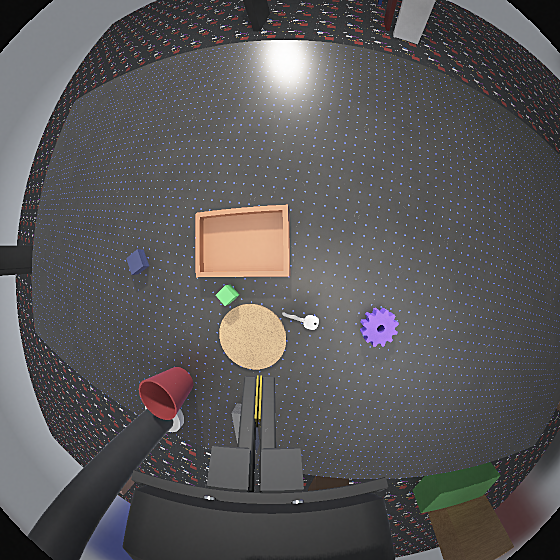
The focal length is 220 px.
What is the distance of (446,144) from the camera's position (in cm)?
25.8

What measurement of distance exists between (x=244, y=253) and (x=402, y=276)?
0.231m

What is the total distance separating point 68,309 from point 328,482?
75.00 inches

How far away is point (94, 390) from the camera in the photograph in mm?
1563

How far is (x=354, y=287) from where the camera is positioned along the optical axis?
30.1 centimetres

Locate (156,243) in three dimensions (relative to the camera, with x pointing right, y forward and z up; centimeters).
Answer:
(-21.2, 34.1, 6.3)

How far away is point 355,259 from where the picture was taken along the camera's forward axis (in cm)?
29.8

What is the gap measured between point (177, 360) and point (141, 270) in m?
0.172

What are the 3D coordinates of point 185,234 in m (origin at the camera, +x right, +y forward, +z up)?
(-0.151, 0.332, 0.073)

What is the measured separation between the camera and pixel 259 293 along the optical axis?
1.053ft

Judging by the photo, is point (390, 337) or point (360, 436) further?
point (360, 436)

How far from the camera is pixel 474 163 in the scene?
251mm

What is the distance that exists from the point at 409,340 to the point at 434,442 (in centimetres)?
26.8

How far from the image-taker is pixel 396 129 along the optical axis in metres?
0.270

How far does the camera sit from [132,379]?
14.82 inches

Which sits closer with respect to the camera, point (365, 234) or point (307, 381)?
point (365, 234)

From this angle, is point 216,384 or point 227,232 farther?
point 216,384
